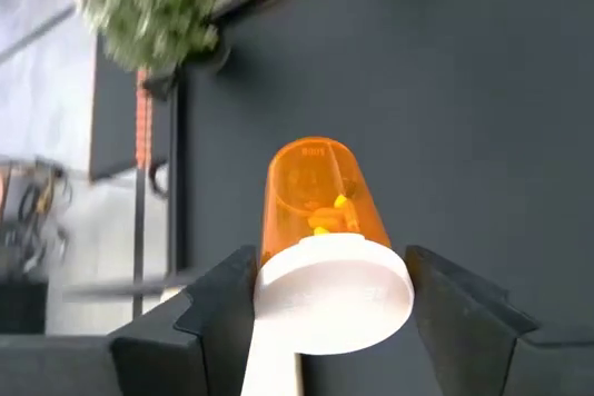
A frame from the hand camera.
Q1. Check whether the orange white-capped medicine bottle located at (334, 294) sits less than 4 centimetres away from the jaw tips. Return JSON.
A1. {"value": true}

